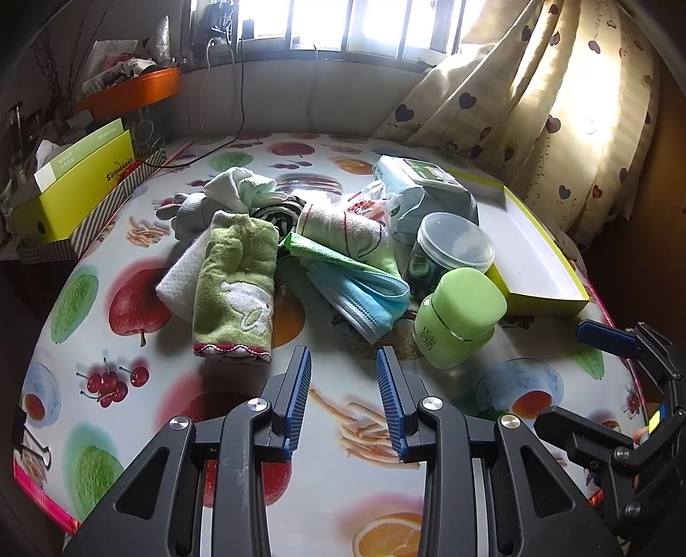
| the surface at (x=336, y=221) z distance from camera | 8.5 inches |
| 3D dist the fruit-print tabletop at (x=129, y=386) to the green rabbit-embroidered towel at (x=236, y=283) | 4.8 inches |
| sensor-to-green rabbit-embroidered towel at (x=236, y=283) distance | 6.7 inches |
